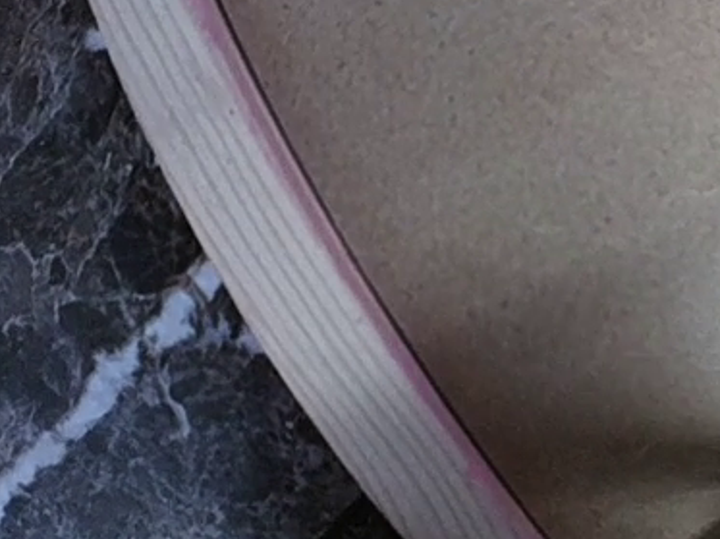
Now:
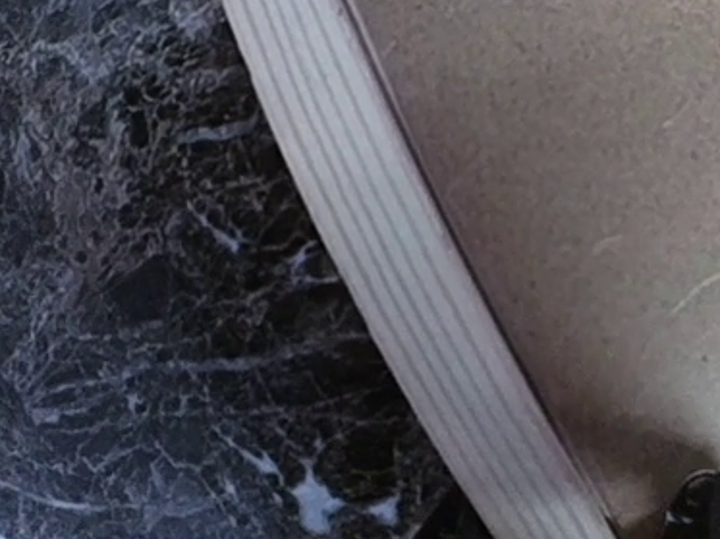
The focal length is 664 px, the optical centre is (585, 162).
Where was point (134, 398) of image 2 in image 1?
out of view
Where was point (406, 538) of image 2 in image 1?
on the gripper
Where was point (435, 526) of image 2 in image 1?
on the gripper
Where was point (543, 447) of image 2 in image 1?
moved
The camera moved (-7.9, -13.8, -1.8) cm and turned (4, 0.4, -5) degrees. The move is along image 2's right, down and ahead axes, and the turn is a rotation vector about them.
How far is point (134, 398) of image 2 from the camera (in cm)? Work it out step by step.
Same point in image 1: out of view, so can't triangulate
Estimated depth ≈ 8.8 cm
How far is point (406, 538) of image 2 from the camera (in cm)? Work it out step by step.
Same point in image 1: it moves with the camera, so can't triangulate
Estimated depth ≈ 9.7 cm
